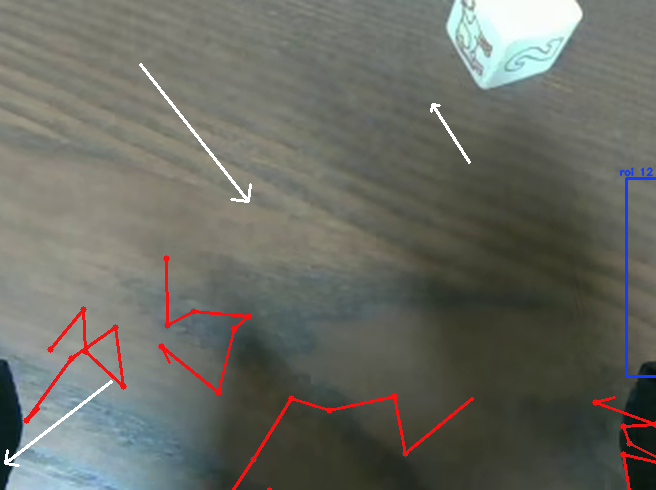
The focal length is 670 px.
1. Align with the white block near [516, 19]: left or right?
Right.
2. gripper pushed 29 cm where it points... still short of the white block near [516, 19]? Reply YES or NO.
NO.
